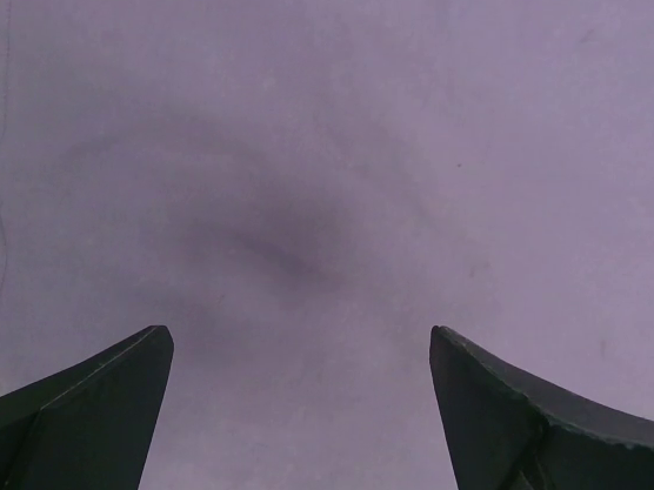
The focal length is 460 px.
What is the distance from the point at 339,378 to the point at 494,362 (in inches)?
5.42

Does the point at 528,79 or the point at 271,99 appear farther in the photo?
the point at 528,79

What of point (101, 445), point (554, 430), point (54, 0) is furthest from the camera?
point (54, 0)

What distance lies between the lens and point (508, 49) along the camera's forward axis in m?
0.218

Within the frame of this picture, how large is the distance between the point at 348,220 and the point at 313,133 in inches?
1.71

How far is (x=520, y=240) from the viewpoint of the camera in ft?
0.784

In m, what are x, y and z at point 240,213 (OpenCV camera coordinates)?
(-0.039, -0.014, 0.209)

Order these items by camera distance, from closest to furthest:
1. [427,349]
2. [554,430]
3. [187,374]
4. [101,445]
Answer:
[554,430] < [101,445] < [187,374] < [427,349]

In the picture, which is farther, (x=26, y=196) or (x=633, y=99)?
(x=633, y=99)

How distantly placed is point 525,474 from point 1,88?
8.66 inches

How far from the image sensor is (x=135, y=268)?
0.673 feet

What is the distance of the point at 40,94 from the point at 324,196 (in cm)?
12.5

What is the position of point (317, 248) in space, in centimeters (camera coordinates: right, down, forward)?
(-0.5, 0.2, 21.9)

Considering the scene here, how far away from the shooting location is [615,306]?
10.19 inches

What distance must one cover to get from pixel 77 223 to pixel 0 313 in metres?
0.053

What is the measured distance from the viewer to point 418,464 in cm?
25.5

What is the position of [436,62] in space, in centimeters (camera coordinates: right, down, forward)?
(5.1, -8.4, 21.3)

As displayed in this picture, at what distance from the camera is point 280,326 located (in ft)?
0.733

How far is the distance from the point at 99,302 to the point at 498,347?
20.4cm

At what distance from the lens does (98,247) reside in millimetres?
201

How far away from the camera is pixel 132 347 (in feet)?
0.387

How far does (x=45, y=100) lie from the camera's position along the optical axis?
0.609 feet

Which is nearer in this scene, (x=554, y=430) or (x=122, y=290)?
(x=554, y=430)
